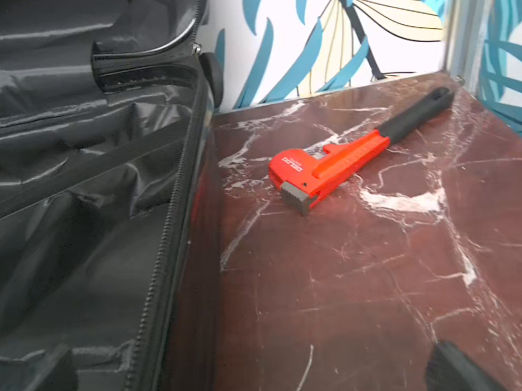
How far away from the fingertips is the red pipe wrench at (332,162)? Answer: 24.1 cm
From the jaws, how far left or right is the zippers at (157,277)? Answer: 3.6 cm to the left
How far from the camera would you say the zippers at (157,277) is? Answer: 13.4 cm
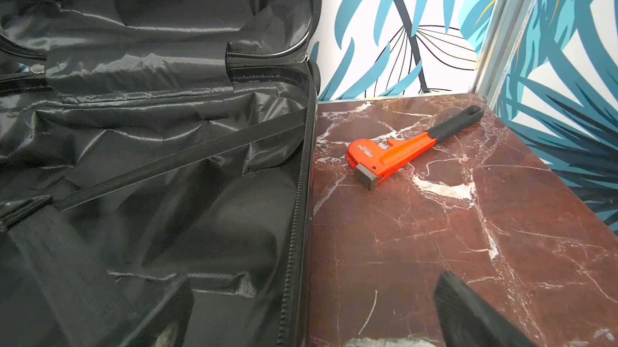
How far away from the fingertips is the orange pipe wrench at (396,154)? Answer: 23.5 cm
